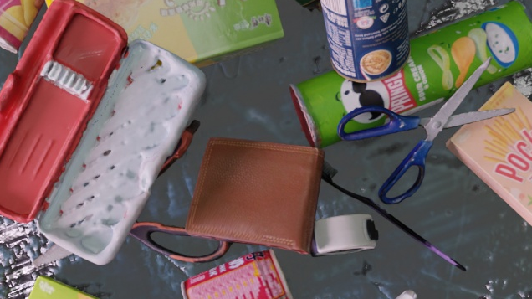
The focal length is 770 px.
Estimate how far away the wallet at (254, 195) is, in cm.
72.6
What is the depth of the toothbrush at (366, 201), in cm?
75.6
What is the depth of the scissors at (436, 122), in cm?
72.2
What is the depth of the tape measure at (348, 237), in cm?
72.9
